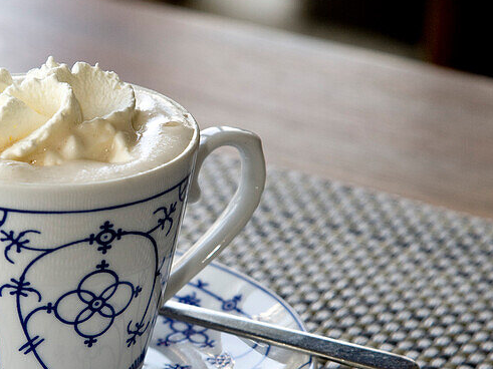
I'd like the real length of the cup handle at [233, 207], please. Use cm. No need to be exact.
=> About 5 cm.
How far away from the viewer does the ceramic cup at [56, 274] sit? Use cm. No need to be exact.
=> About 45 cm.
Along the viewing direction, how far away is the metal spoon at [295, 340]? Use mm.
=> About 491 mm.
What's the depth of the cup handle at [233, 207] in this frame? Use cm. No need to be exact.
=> About 50 cm.
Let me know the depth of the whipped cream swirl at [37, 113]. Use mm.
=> About 458 mm.
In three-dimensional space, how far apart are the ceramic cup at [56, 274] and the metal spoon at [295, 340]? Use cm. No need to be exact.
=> About 8 cm.
